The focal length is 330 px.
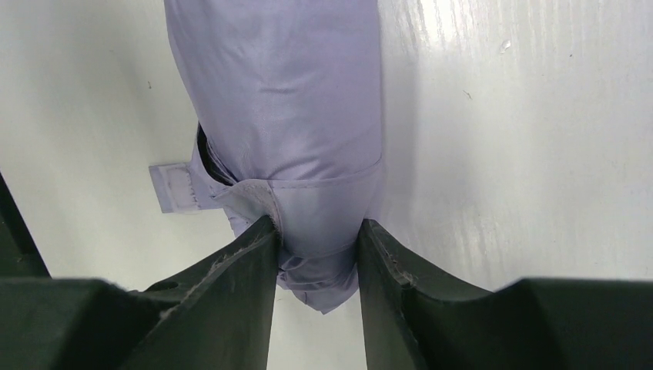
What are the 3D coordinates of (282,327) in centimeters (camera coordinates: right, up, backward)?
(-2.6, -9.2, -21.2)

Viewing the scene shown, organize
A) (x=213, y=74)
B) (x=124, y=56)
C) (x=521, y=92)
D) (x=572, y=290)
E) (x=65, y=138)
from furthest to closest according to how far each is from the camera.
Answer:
(x=65, y=138), (x=124, y=56), (x=521, y=92), (x=213, y=74), (x=572, y=290)

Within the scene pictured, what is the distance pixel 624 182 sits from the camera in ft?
0.459

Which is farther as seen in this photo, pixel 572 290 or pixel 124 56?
pixel 124 56

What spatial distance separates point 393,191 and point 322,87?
75mm

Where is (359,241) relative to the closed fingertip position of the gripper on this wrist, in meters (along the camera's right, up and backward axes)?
(0.016, -0.004, 0.020)

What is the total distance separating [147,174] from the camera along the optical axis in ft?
0.673

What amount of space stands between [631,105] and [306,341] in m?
0.204

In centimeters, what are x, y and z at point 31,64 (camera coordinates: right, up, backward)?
(-18.1, 7.4, -20.4)

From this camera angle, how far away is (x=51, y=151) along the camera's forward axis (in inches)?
8.68

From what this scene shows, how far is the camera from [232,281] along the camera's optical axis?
0.079m

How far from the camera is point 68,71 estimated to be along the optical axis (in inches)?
7.80

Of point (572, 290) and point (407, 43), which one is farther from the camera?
point (407, 43)

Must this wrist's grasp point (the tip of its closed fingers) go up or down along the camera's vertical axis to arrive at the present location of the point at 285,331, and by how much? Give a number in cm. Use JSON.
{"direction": "down", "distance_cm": 7.7}

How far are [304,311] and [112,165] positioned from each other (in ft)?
0.503

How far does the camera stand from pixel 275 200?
0.387ft

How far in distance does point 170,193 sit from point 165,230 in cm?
2.7

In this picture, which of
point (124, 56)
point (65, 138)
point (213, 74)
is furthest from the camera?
point (65, 138)

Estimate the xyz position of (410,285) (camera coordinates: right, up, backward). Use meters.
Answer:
(0.019, -0.022, -0.072)

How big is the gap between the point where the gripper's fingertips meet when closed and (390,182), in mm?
44

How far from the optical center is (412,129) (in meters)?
0.157

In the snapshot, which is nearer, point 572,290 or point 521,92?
point 572,290

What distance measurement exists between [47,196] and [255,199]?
0.669 feet

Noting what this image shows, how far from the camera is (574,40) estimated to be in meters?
0.130

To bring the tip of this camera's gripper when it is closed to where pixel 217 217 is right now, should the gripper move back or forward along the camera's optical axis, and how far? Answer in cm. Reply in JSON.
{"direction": "forward", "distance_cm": 5.1}

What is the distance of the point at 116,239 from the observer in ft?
0.749

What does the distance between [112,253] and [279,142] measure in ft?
0.626
